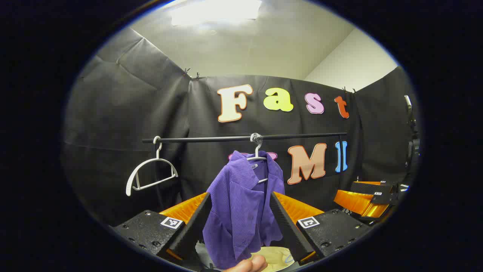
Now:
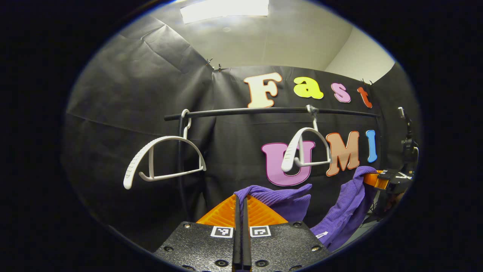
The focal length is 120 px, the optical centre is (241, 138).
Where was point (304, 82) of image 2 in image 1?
[275, 94]
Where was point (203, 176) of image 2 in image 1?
[179, 179]
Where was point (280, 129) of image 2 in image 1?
[244, 141]
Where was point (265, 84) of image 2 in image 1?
[236, 96]
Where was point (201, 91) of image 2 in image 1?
[176, 105]
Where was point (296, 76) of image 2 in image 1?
[268, 87]
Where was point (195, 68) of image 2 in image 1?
[171, 82]
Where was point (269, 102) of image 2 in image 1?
[238, 115]
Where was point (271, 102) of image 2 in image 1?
[239, 115]
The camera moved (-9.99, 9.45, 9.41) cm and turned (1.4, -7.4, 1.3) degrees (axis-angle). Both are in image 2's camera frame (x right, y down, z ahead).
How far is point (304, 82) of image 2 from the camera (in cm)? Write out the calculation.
In image 1: (275, 94)
Lens distortion: too large to triangulate
Depth by eye ≈ 70.5 cm
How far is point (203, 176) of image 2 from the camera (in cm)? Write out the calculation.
In image 1: (179, 179)
Lens distortion: too large to triangulate
Depth by eye ≈ 60.2 cm
